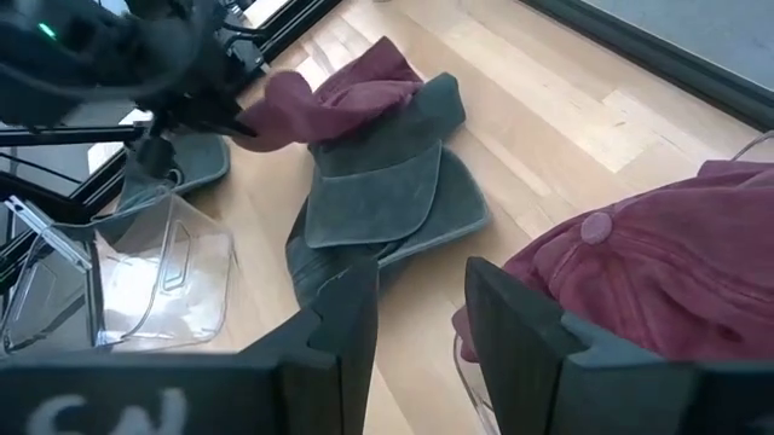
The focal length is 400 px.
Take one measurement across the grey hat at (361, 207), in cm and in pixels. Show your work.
Actual size ≈ 21.8 cm
Endpoints: (286, 249), (456, 157)
Size in the image = √((456 - 286)² + (249 - 157)²) = 193 px
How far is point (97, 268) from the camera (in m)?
0.634
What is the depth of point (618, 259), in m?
0.195
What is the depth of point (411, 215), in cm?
38.6
